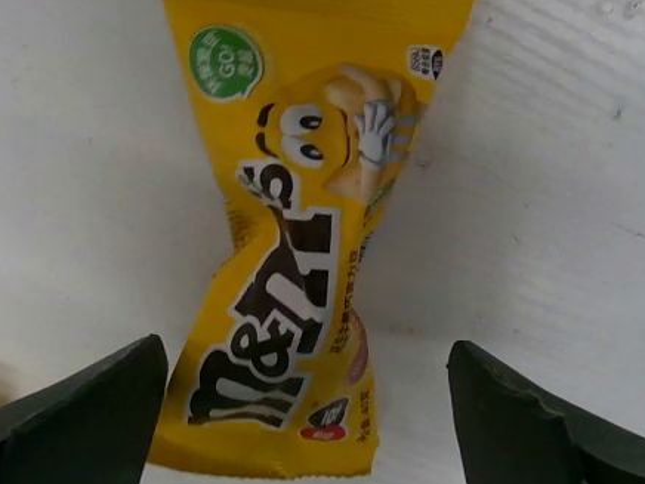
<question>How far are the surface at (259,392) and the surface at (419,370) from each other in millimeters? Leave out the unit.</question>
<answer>57</answer>
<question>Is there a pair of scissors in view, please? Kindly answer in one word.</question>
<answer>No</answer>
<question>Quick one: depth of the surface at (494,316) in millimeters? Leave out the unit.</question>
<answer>163</answer>
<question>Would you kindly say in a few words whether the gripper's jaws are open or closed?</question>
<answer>They are open.</answer>
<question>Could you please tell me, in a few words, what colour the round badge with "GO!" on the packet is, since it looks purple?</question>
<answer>It's green, not purple.</answer>
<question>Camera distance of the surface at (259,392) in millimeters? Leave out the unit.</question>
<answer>136</answer>
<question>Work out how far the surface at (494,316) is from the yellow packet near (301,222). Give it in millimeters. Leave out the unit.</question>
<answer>70</answer>
